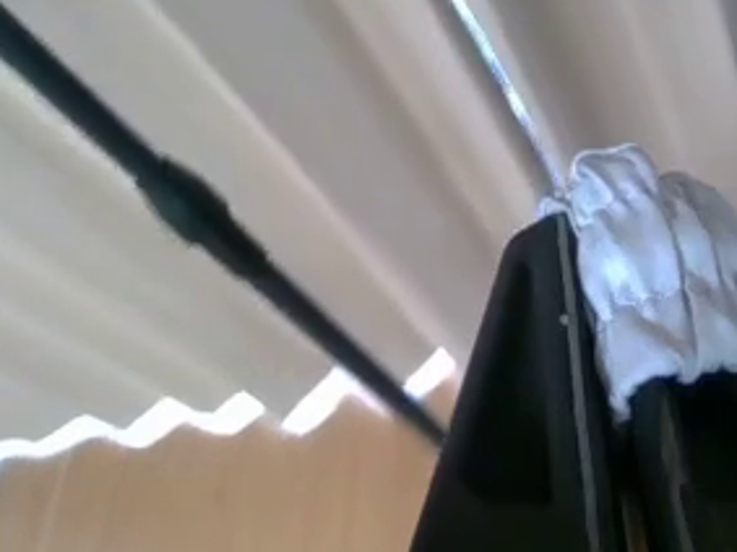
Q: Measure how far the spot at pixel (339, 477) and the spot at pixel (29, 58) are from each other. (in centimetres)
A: about 105cm
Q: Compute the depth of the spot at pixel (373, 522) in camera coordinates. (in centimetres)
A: about 131cm
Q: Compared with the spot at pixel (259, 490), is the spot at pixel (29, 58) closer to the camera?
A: yes
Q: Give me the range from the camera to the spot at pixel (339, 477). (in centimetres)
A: about 137cm
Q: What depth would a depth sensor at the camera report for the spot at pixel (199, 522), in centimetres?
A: about 147cm
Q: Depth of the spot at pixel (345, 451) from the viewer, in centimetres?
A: about 139cm
